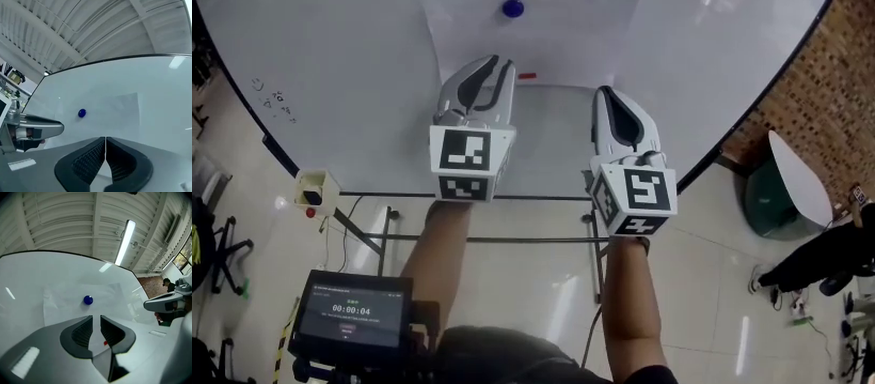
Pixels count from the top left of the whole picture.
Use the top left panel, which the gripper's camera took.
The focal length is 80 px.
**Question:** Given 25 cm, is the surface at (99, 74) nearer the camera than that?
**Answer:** no

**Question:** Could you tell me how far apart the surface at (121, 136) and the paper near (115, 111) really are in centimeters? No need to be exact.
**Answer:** 7 cm

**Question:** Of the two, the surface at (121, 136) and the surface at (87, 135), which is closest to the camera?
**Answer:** the surface at (121, 136)

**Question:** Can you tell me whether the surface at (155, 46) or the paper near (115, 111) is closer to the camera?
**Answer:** the paper near (115, 111)

